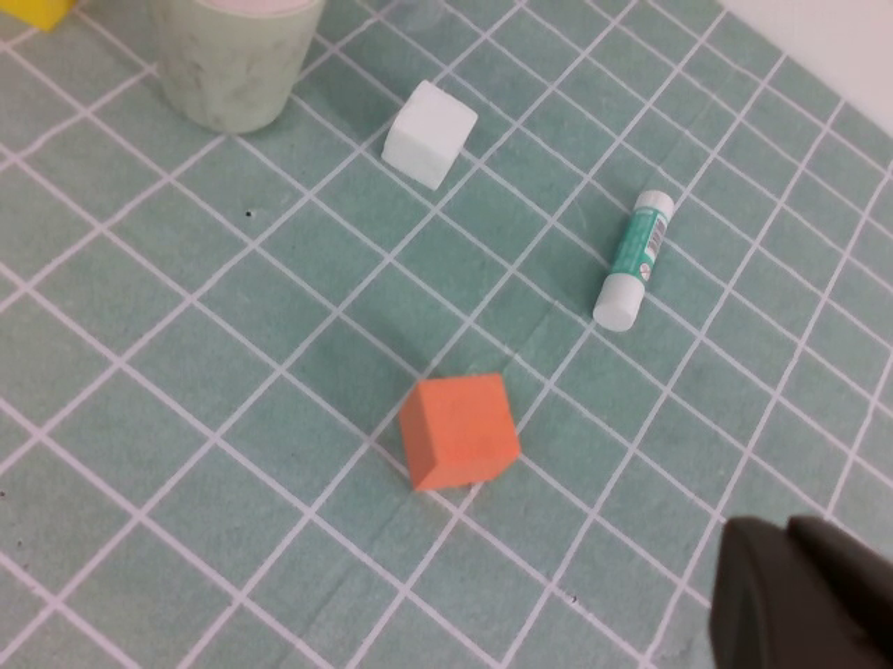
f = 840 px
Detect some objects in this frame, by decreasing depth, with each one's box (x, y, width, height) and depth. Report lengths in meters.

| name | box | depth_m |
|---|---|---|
| green glue stick | [593, 191, 82, 141] | 0.411 |
| white cube | [382, 81, 95, 109] | 0.408 |
| translucent plastic cup | [148, 0, 179, 134] | 0.352 |
| orange cube | [399, 374, 121, 117] | 0.332 |

